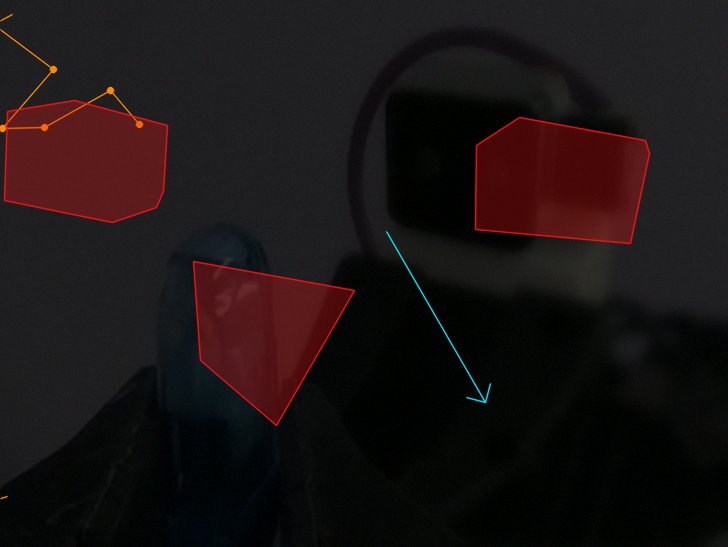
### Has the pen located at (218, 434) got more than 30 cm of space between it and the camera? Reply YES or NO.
NO

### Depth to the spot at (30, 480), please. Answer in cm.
9.6 cm

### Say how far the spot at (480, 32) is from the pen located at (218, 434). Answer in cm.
74.8 cm

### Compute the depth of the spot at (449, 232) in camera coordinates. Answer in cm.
25.0 cm

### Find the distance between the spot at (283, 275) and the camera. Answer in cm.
81.9 cm

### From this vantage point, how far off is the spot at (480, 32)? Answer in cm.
82.2 cm

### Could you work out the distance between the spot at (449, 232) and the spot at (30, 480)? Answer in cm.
16.7 cm

